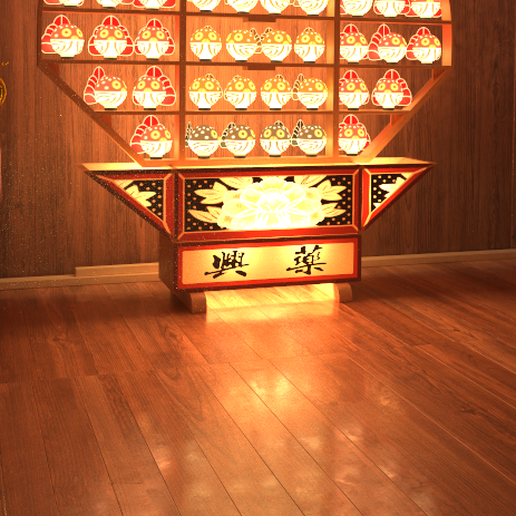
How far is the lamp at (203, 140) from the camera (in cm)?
447.8
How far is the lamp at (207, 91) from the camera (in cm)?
446.2
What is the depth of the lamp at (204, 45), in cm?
445.1
